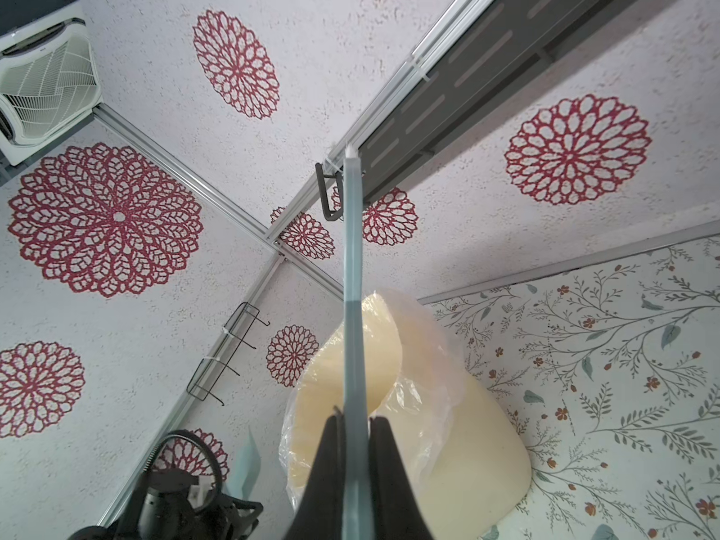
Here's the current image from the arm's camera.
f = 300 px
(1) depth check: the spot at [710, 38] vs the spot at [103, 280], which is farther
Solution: the spot at [103, 280]
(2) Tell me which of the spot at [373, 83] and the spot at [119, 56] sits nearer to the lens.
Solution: the spot at [373, 83]
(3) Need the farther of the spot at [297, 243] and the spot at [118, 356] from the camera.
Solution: the spot at [297, 243]
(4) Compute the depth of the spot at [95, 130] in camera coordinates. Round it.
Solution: 78 cm
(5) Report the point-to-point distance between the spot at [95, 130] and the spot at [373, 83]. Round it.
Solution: 78 cm
